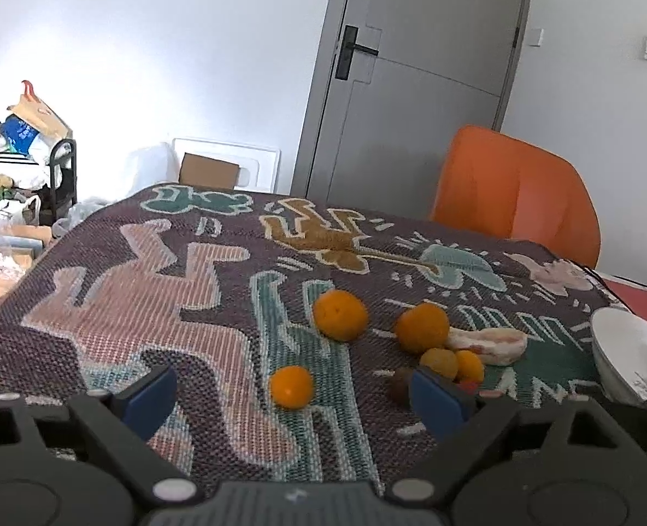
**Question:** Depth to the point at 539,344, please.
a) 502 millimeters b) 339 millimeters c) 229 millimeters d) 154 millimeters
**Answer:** b

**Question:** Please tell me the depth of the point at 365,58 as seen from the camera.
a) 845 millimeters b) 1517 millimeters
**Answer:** b

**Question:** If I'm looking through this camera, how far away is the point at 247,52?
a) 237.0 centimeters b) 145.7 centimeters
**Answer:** b

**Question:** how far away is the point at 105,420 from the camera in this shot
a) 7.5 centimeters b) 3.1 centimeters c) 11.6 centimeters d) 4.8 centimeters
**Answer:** a

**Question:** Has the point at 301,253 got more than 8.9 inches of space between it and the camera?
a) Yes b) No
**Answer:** a

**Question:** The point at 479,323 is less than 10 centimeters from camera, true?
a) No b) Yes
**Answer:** a

